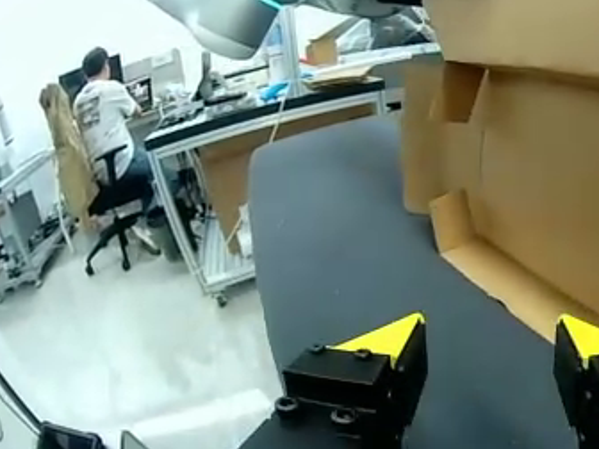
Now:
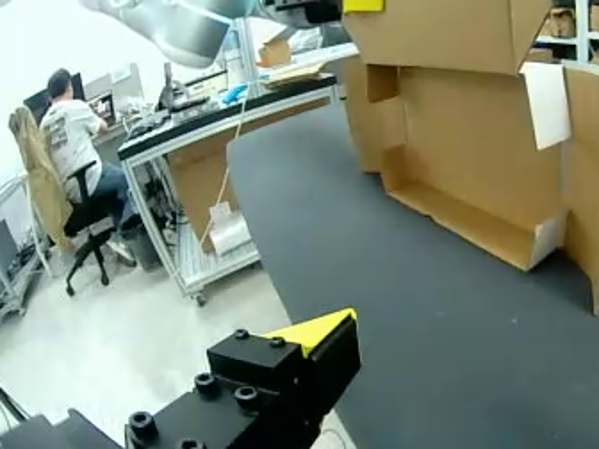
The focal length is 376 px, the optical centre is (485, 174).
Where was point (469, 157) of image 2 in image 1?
[571, 225]
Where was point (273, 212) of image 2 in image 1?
[293, 260]
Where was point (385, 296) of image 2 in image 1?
[446, 434]
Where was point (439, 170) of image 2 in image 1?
[520, 231]
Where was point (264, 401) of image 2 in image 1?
on the gripper
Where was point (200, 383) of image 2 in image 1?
on the gripper
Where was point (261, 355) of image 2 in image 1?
on the gripper
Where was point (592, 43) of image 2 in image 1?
out of view
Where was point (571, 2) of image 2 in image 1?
out of view
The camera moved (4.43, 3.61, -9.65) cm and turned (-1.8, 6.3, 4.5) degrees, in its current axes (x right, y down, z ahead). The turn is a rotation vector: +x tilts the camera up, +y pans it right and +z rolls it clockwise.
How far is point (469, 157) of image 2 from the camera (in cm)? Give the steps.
Match in image 1: (571, 225)
Lens distortion: small
With the camera's turn undone = (571, 225) rotated by (1.8, -6.3, -4.5) degrees = (531, 207)
Shift in x = 531 - 469 = 62 px
Pixels from centre = 531 - 485 = 46 px
Depth = (focal length * move right - pixels from centre * move ahead) / shift = (376 * 4.43 - 46 * (-9.65)) / 62 = (1665.68 - (-443.9)) / 62 = 2109.58 / 62 = 34.0 cm
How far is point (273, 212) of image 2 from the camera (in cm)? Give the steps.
Match in image 1: (293, 260)
Lens distortion: too large to triangulate
Depth by eye ~ 36.3 cm
